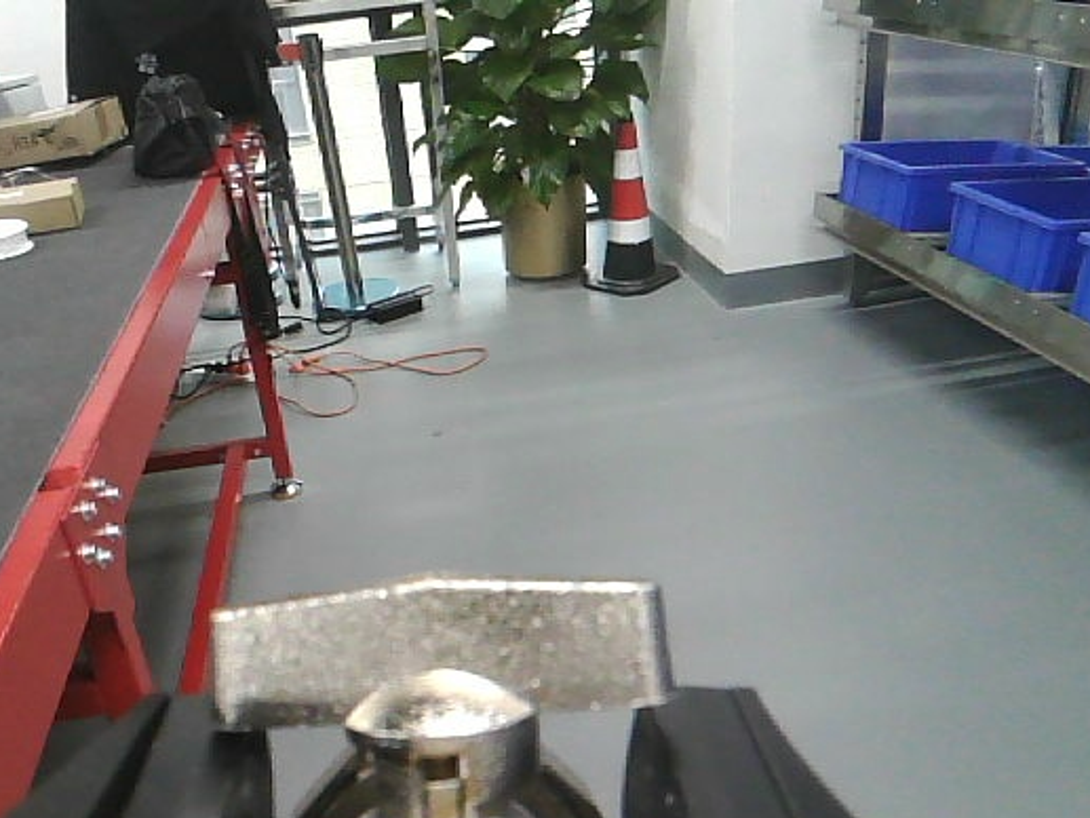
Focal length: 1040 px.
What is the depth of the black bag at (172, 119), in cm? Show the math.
Real size ≈ 17.0 cm
Edge pixels: (133, 115), (223, 126)
Apparent size = √((223 - 133)² + (126 - 115)²) = 91 px
Depth = focal length × real size / apparent size = 1040 × 17.0 / 91 = 194.3 cm
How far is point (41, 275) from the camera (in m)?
1.480
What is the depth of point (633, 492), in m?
2.240
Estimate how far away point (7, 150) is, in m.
2.212
